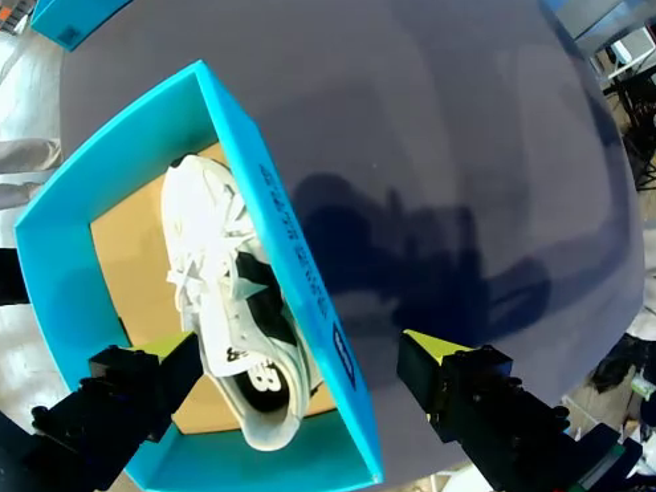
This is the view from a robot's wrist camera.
What is the depth value of the point at <224, 328>, in cm? No need to be exact. -> Approximately 20 cm.
What is the depth value of the point at <351, 373>, in cm? No need to be exact. -> Approximately 24 cm.
What is the depth value of the point at <179, 65>, in cm? No need to be exact. -> Approximately 29 cm.
What is the depth value of the point at <391, 426>, in cm? No need to be exact. -> Approximately 32 cm.
What is the depth value of the point at <164, 62>, in cm? No need to be exact. -> Approximately 29 cm.
What is the depth value of the point at <274, 264>, in cm? No need to be exact. -> Approximately 16 cm.
distance from the point at <232, 15> to the point at <391, 426>, in cm? No need to be exact. -> Approximately 62 cm.
The point at <351, 373> and the point at <179, 65>: distance, in cm? No need to be exact. -> Approximately 43 cm.
